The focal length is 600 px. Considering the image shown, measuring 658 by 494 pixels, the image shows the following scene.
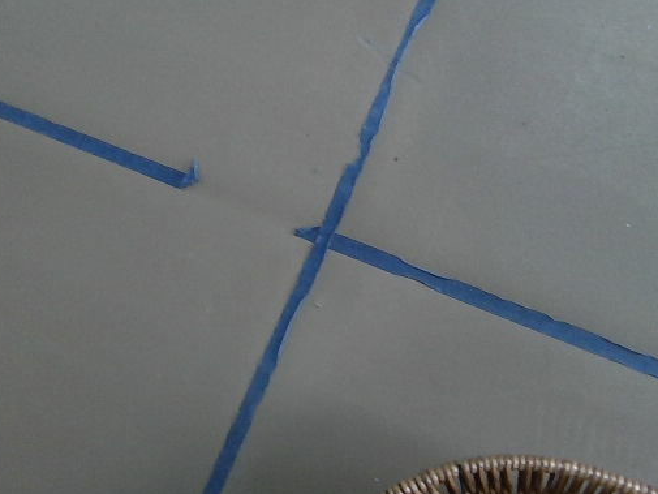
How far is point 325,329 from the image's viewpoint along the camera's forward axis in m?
0.338

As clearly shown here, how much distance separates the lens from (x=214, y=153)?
0.367 metres

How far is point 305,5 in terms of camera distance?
0.372 m

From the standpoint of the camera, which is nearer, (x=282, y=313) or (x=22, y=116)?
(x=282, y=313)

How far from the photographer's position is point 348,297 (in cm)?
33.8

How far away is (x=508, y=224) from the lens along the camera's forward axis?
0.329 metres

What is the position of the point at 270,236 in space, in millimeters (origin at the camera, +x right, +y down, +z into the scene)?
(-34, -6, 353)

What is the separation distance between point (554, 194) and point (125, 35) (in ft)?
0.923

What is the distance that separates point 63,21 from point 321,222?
0.220 m

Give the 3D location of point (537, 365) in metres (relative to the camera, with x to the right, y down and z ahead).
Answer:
(0.111, 0.063, 0.314)

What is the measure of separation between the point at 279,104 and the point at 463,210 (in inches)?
4.99

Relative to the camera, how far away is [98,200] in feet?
1.235

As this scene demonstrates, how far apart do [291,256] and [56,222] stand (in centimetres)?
15.0

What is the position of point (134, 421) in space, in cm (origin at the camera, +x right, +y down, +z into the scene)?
(-11.1, 10.0, 35.0)

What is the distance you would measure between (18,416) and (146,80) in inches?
8.55

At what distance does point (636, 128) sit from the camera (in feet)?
1.065

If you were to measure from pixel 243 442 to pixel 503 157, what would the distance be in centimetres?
21.6

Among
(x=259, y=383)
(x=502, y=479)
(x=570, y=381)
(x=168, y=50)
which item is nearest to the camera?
(x=502, y=479)

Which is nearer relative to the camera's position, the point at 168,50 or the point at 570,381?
the point at 570,381

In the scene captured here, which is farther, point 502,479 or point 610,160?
point 610,160

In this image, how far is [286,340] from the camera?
1.119 ft

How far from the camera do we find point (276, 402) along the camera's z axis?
13.25 inches

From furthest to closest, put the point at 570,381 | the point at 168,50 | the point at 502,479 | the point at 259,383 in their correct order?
1. the point at 168,50
2. the point at 259,383
3. the point at 570,381
4. the point at 502,479
